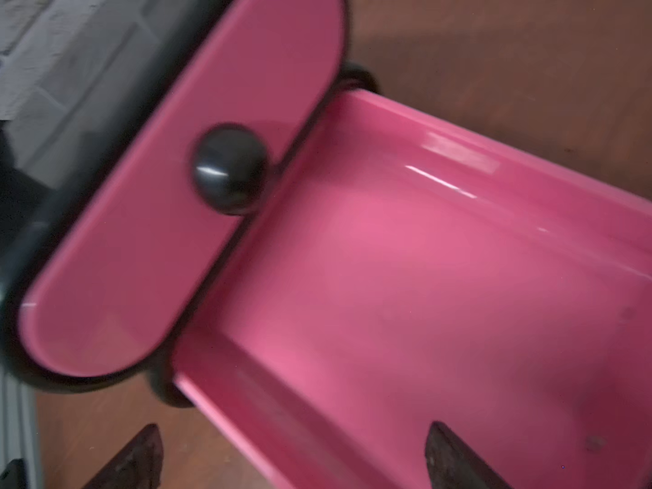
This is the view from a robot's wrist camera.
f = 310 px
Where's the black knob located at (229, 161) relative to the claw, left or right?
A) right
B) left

B)

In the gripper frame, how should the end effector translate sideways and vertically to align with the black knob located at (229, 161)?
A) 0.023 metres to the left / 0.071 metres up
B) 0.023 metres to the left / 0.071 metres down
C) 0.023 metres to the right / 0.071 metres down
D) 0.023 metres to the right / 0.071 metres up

A)

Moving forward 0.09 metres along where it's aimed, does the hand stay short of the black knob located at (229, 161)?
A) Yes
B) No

B)

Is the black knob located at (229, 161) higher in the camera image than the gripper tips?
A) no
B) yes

B)

